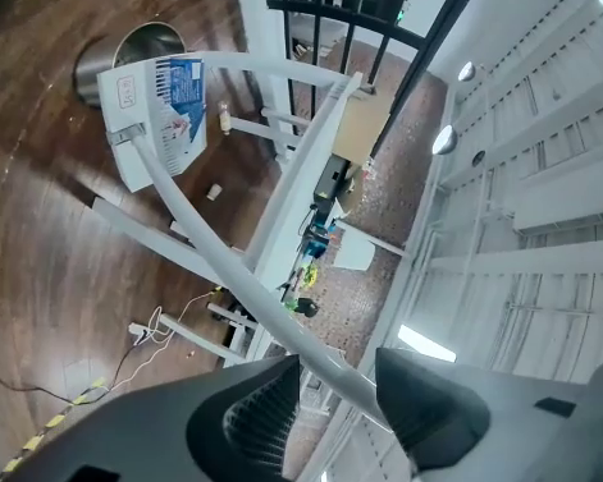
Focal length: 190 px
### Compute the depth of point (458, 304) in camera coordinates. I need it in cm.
Approximately 217.8 cm.

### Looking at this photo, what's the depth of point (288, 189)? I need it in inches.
Approximately 19.7 in.

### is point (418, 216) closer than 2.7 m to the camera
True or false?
False.

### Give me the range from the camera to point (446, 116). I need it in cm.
Approximately 369.9 cm.

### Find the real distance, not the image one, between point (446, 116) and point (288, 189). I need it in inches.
Approximately 228.4 in.

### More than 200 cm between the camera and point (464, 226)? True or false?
True.

